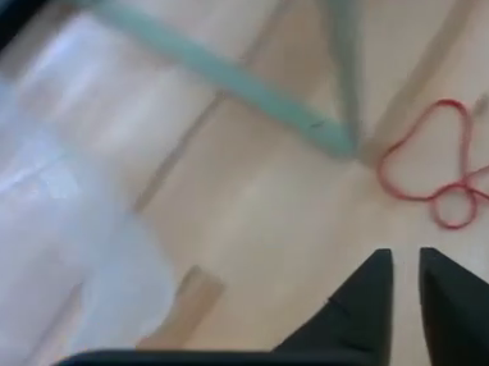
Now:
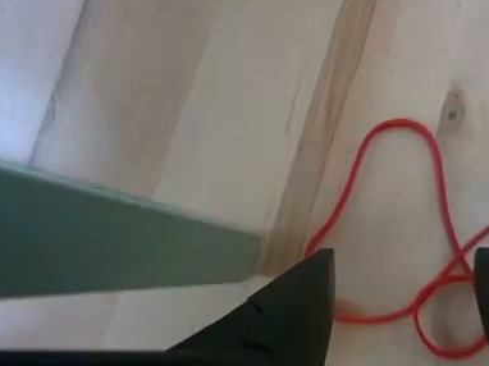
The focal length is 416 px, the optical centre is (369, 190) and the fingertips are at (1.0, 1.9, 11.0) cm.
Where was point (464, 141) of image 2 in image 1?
[483, 122]
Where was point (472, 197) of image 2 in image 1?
[479, 151]
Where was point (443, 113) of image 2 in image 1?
[476, 104]
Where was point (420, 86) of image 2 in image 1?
[468, 87]
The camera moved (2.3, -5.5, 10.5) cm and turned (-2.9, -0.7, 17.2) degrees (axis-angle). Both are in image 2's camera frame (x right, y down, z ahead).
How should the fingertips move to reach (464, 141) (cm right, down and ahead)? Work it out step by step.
In image 1: (483, 122)
Lens distortion: small
Without the rotation = (483, 122) rotated by (2.9, 0.7, -17.2) degrees = (461, 68)
Shift in y = 68 − 141 = -73 px
Pixels from centre = 68 − 190 = -122 px
Depth = (focal length × move down − pixels from centre × move ahead) ÷ shift = (416 × (-5.5) − (-122) × 10.5) ÷ (-73) = (-2288 − (-1281)) ÷ (-73) = -1007 ÷ (-73) = 13.8 cm
Right of the camera = (x − centre x) × depth ÷ focal length = (464 − 369) × 13.8 ÷ 416 = 3.2 cm
Down from the camera = (y − centre y) × depth ÷ focal length = (141 − 190) × 13.8 ÷ 416 = -1.6 cm
From the fingertips = (right, down, depth) − fingertips = (3.2, -1.6, 13.8) − (1.0, 1.9, 11.0) = (2.2, -3.5, 2.8) cm
If I closed now, would that point be between the fingertips? no
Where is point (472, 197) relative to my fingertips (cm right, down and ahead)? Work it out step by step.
In image 1: (479, 151)
Lens distortion: small
Without the rotation = (479, 151) rotated by (2.9, 0.7, -17.2) degrees = (465, 98)
Shift in y = 98 − 197 = -99 px
Pixels from centre = 98 − 190 = -92 px
Depth = (focal length × move down − pixels from centre × move ahead) ÷ shift = (416 × (-5.5) − (-92) × 10.5) ÷ (-99) = (-2288 − (-966)) ÷ (-99) = -1322 ÷ (-99) = 13.4 cm
Right of the camera = (x − centre x) × depth ÷ focal length = (472 − 369) × 13.4 ÷ 416 = 3.3 cm
Down from the camera = (y − centre y) × depth ÷ focal length = (197 − 190) × 13.4 ÷ 416 = 0.2 cm
From the fingertips = (right, down, depth) − fingertips = (3.3, 0.2, 13.4) − (1.0, 1.9, 11.0) = (2.3, -1.7, 2.4) cm
If I closed now, would that point be between the fingertips? no
